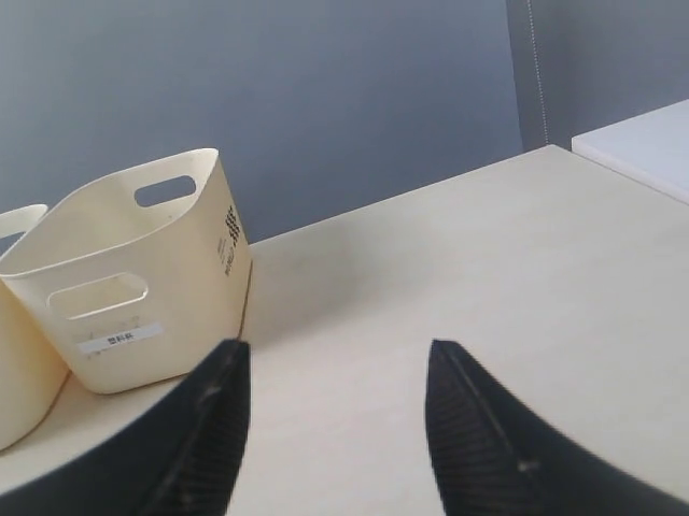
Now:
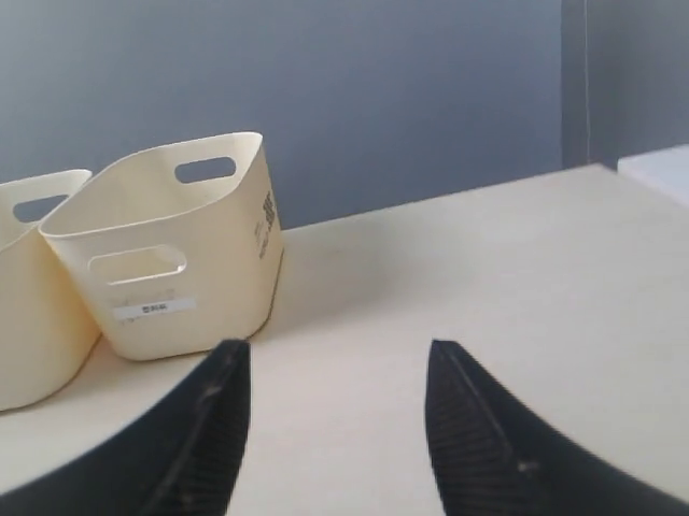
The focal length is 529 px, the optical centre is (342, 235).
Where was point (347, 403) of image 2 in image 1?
[326, 412]
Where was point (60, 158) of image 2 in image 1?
[16, 194]
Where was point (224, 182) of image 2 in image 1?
[185, 201]
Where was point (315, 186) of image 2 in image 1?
[282, 196]
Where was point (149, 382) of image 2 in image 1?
[123, 414]
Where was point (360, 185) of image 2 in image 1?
[326, 190]
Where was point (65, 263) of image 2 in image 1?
[22, 302]
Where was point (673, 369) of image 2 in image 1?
[641, 340]
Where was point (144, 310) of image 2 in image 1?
[110, 341]
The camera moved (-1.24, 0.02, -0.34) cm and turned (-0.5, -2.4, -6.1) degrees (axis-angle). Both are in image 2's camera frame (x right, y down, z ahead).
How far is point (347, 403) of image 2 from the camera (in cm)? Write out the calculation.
Same point in image 1: (326, 412)
Lens distortion: small
With the camera's turn undone = (326, 412) rotated by (0.5, 2.4, 6.1) degrees = (330, 405)
Parallax in x = 330 - 347 = -17 px
Pixels from centre = 330 - 342 = -12 px
Depth = (focal length · move right - pixels from centre · move ahead) / parallax = (529 · (-1.24) - (-12) · (-0.34)) / (-17) = (-655.96 - 4.08) / (-17) = -660.04 / (-17) = 38.8 cm
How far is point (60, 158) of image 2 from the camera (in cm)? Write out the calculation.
Same point in image 1: (16, 194)
Lens distortion: small
With the camera's turn undone = (16, 194) rotated by (0.5, 2.4, 6.1) degrees = (52, 158)
Parallax in x = 52 - 60 = -8 px, too small to triangulate
Depth by eye ≈ 94.3 cm
